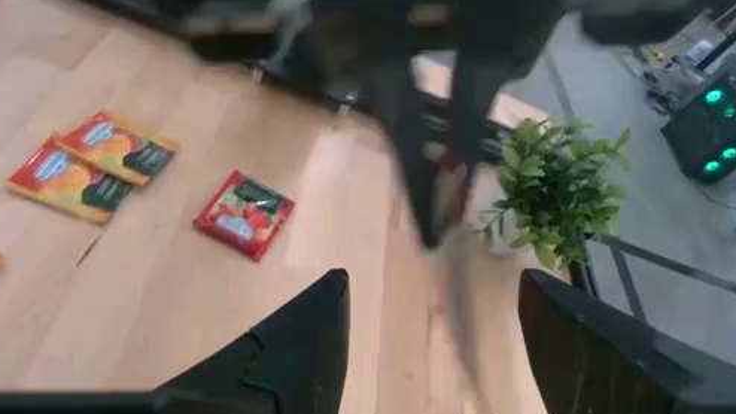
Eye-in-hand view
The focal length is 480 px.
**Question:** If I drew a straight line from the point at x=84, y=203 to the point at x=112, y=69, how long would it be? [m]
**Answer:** 0.167 m

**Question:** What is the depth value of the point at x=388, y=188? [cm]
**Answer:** 53.7 cm

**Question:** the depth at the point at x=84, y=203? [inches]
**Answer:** 15.0 in

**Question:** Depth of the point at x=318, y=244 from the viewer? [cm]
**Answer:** 45.3 cm

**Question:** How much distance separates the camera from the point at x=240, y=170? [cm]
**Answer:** 46.9 cm

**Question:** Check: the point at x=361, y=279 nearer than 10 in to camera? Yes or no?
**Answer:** no

